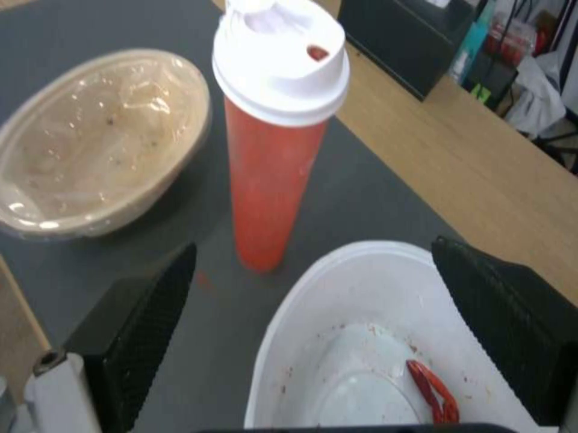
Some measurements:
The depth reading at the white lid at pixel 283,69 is 16 cm.
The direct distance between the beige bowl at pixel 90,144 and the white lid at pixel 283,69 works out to 26 cm.
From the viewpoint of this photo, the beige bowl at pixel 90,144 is 32 cm away.
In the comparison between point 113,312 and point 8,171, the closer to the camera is point 113,312.
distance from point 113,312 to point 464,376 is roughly 29 cm
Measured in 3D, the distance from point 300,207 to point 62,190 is 25 cm.
